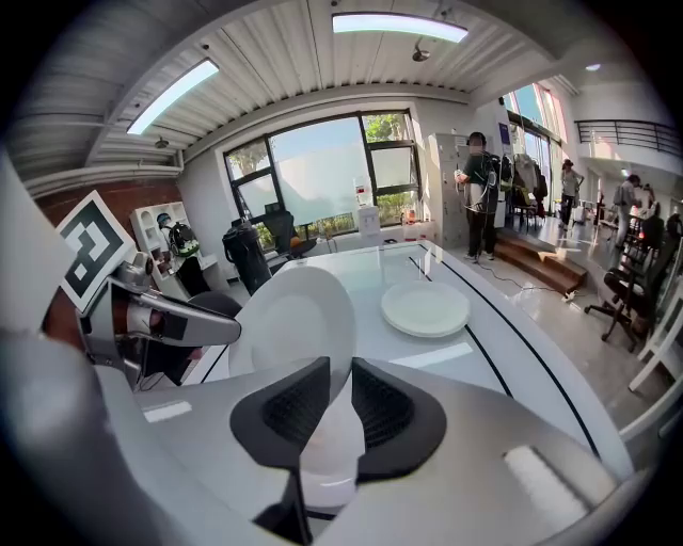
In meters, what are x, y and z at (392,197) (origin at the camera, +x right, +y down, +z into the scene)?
(0.947, -1.499, 2.771)

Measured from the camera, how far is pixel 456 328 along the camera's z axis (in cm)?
19.6

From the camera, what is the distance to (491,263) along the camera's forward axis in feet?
5.588

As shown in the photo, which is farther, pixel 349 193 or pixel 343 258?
pixel 349 193

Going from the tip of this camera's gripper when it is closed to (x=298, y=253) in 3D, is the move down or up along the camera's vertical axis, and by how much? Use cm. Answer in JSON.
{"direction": "up", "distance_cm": 41.5}

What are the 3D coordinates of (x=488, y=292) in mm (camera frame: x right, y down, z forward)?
(288, 30, 252)

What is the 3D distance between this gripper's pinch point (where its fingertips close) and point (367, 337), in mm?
146

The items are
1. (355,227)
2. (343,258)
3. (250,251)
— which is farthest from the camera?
(355,227)

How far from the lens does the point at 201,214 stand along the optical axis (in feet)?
7.821

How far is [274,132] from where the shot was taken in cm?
213.9

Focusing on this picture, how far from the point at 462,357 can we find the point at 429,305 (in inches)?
4.49

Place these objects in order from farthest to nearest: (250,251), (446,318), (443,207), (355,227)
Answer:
(355,227) > (443,207) > (250,251) > (446,318)

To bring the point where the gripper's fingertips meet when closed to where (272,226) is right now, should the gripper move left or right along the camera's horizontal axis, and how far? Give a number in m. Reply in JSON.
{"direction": "left", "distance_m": 1.023}

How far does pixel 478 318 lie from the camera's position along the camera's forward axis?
0.688 ft

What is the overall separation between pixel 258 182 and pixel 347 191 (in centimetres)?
166.9

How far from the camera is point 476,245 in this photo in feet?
5.822

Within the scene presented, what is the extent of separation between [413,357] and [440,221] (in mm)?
2737

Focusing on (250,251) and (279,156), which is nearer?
(250,251)

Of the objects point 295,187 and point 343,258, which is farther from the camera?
point 295,187

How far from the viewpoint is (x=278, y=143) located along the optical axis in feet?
7.403

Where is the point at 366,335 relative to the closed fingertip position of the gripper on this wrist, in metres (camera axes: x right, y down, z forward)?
(0.046, 0.038, 0.137)

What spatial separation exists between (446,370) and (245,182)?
11.799ft

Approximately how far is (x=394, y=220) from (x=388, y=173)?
889 millimetres

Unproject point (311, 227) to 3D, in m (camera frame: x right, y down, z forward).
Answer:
(-0.582, -0.948, 2.955)

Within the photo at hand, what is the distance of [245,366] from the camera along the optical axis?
5.86 inches

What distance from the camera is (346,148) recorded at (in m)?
2.355

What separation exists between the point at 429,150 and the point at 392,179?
32.36 inches
